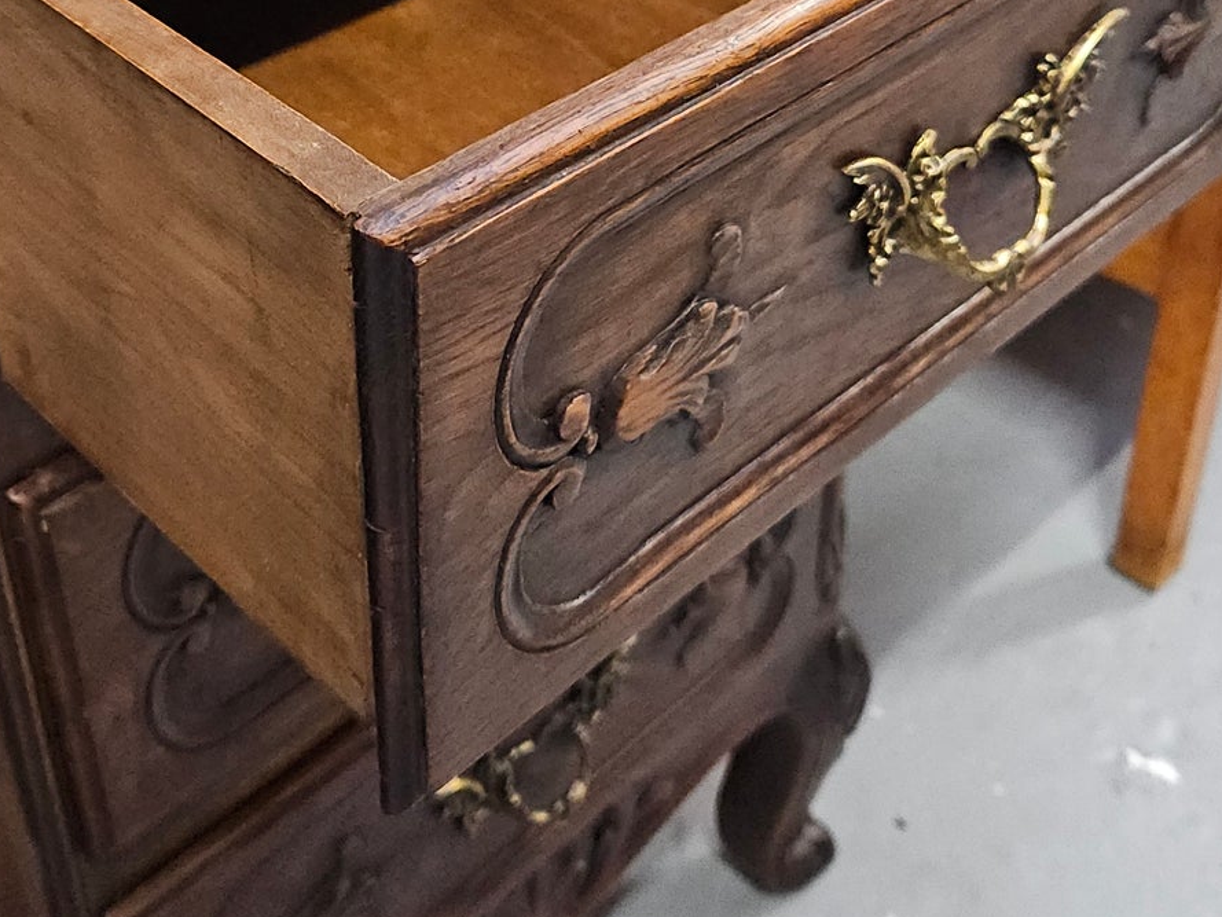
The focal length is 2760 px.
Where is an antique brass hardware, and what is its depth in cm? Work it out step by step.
Pixel: (931, 168)
Endpoints: (866, 270), (1127, 15)
Size in pixels = √((1127 − 866)² + (270 − 15)²) = 365 px
Actual size ≈ 10.0 cm
Distance = focal length × actual size ÷ size in pixels = 2760 × 10.0 ÷ 365 = 75.6 cm
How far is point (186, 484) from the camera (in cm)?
70.9
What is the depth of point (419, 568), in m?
0.656
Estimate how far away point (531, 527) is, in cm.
68.3
